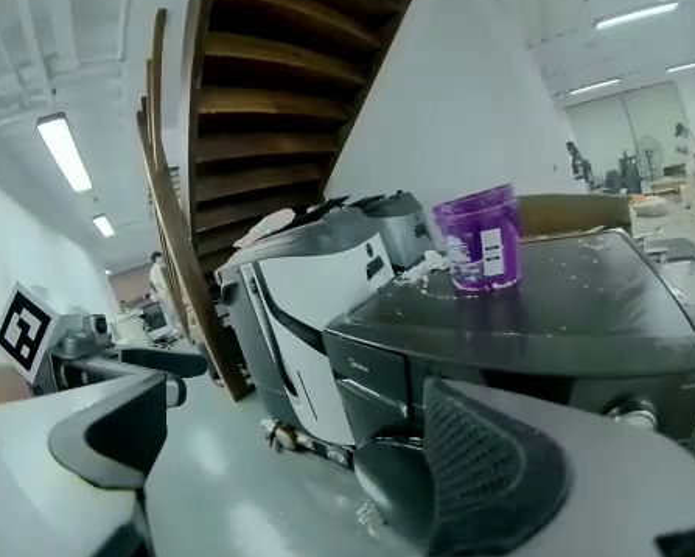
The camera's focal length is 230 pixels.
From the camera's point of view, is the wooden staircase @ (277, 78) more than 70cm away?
yes

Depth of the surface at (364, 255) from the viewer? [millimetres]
Close to 803mm.

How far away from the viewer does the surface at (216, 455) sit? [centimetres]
That's 105.9cm.

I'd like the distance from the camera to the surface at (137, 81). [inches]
33.1in.

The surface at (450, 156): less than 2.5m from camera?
yes

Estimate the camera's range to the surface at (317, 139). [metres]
Its depth is about 1.614m.

